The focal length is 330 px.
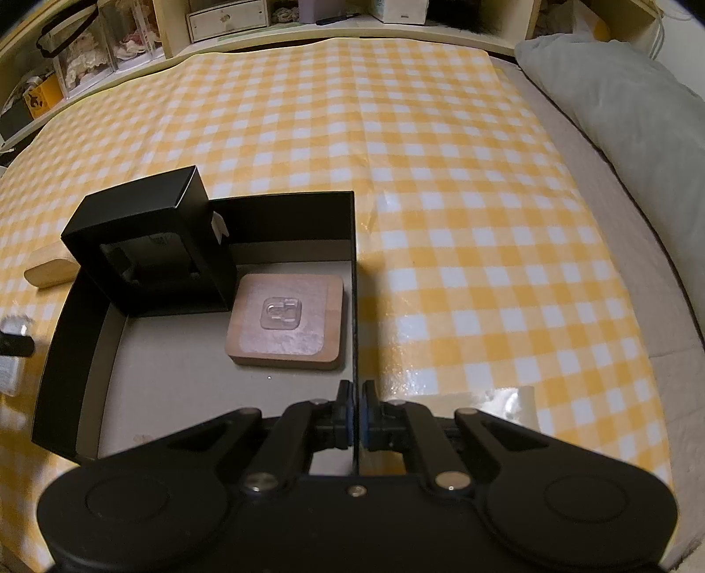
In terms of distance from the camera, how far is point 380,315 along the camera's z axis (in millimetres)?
224

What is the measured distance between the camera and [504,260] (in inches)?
9.76

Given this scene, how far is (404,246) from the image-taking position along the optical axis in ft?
0.82

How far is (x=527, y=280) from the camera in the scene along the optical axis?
0.24 m

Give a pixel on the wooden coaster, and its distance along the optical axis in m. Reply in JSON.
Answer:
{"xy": [252, 340], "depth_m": 0.198}

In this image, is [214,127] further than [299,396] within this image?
Yes

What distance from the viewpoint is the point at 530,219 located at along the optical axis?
26.9 centimetres

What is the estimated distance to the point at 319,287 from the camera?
0.711 feet

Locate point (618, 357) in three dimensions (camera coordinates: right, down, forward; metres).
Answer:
(0.214, 0.042, 0.208)

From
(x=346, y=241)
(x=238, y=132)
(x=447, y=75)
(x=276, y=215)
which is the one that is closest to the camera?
(x=276, y=215)

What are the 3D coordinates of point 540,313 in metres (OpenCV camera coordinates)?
(0.138, 0.005, 0.226)

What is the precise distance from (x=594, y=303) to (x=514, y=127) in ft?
0.83

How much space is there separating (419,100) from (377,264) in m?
0.26

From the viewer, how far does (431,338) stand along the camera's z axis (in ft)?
0.71

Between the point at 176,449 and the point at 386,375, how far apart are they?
0.16 meters

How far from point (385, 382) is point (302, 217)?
11.9 centimetres

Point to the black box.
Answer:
[66, 335]

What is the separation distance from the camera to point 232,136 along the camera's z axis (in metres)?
0.32

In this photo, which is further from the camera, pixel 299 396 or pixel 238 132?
pixel 238 132
